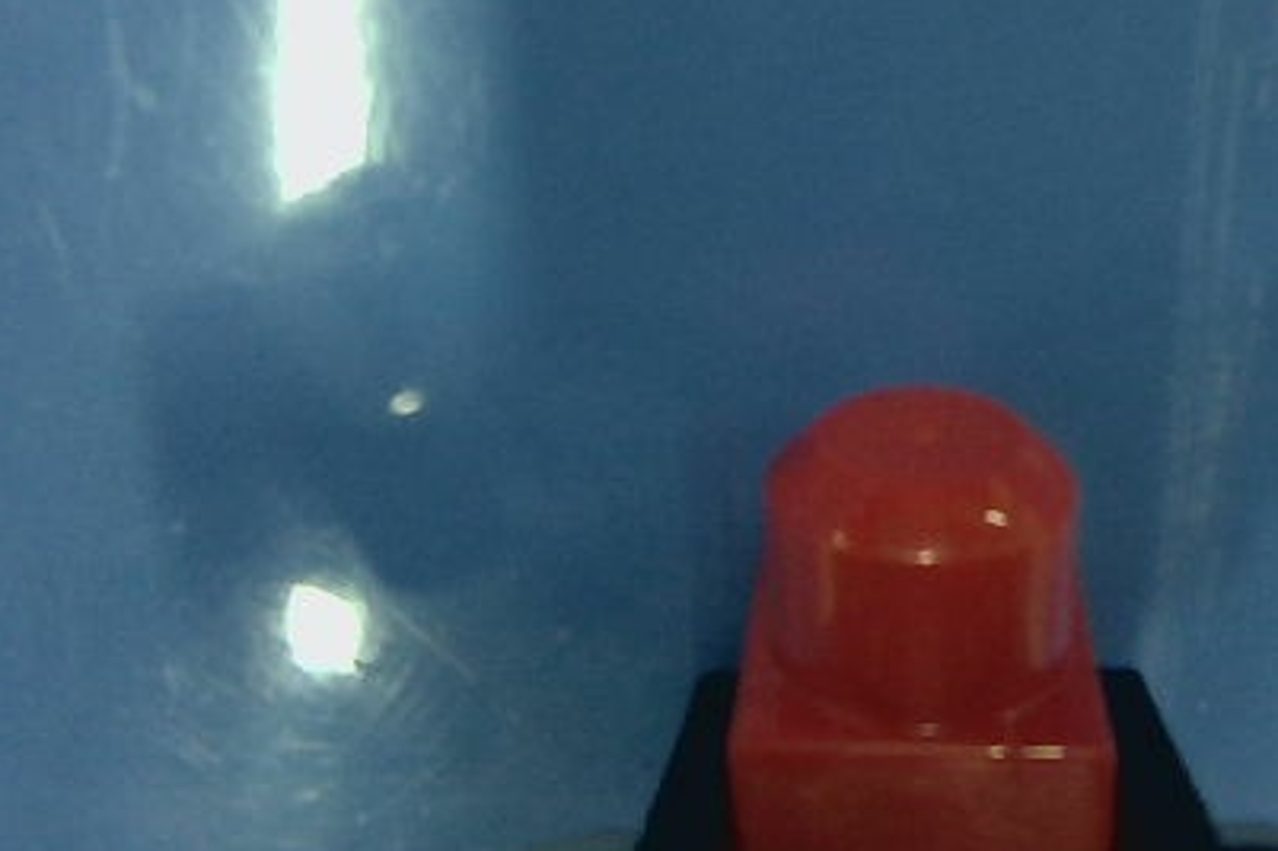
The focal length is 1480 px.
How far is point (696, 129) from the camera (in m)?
0.137
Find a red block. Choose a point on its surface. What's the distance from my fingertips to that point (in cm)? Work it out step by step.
Where the fingertips would meet: at (910, 759), depth: about 16.0 cm
Red block: at (919, 734), depth: about 12.3 cm
Forward = object depth - fingertip depth = 12.3 - 16.0 = -3.7 cm
Right of the fingertips: about -0.2 cm
Down from the fingertips: about -1.6 cm
Distance = sqrt(forward^2 + right^2 + down^2) = sqrt((-3.7)^2 + (-0.2)^2 + (-1.6)^2) = 4.0 cm
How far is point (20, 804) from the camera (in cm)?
15.0
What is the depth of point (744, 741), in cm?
12.4
